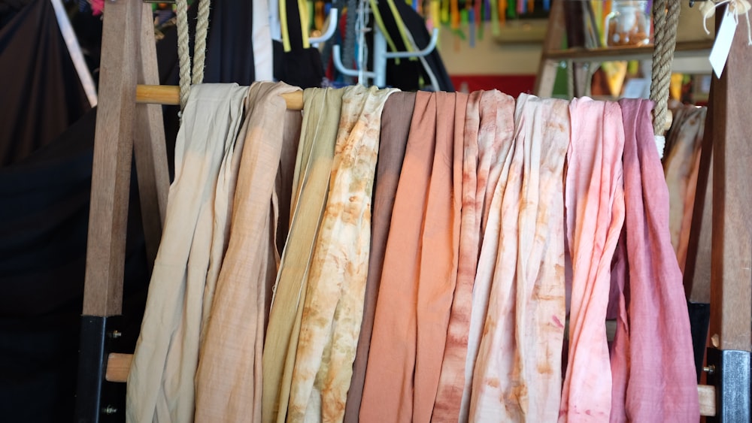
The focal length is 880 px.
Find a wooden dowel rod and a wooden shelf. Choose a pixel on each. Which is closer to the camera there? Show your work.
Wooden dowel rod: at (290, 100), depth ≈ 133.0 cm
Wooden shelf: at (627, 52), depth ≈ 191.8 cm
Depths: 133.0 < 191.8
Closer to the camera: wooden dowel rod
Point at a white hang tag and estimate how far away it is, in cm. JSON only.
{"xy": [723, 43], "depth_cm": 121.1}
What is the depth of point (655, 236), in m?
1.204
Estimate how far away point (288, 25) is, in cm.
194.5
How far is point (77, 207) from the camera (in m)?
1.569
